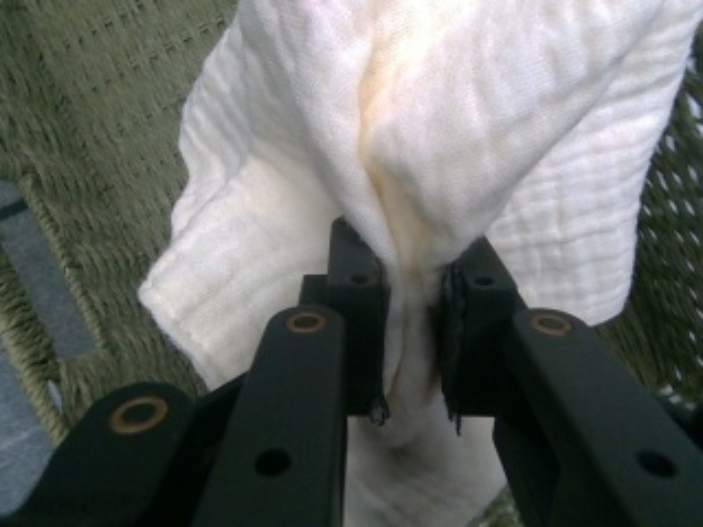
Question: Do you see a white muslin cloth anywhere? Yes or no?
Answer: Yes

